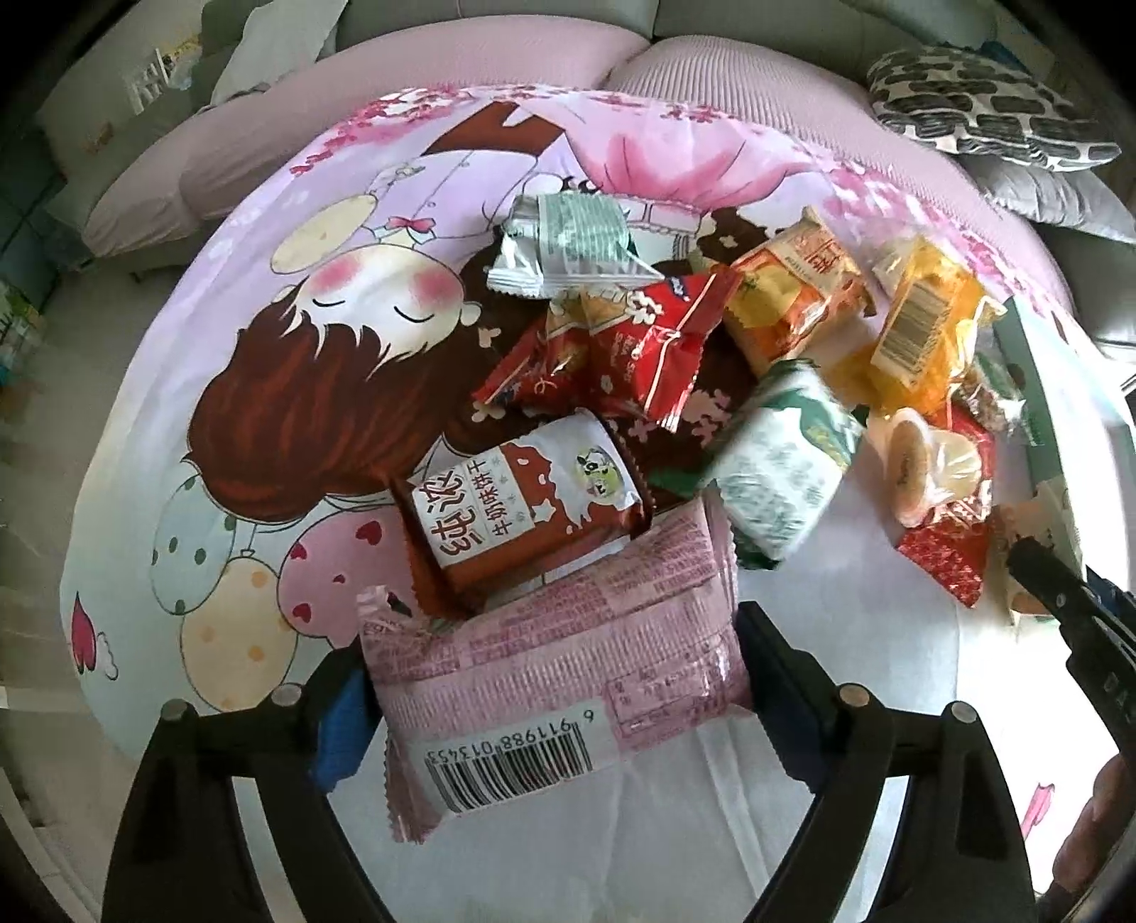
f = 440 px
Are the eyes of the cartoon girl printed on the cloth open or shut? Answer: The cartoon girl's eyes are shut.
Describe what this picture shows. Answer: A black two-fingered gripper is at a packet with a barcode, among assorted wrapped snacks on a cloth printed with a cartoon girl and balloons, with a sofa behind.
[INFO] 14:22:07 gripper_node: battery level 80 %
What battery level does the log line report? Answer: The log line reports a battery level of 80 %.
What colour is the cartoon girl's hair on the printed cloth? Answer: The cartoon girl's hair is dark reddish brown.
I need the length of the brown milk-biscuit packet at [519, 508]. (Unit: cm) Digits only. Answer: 6.3
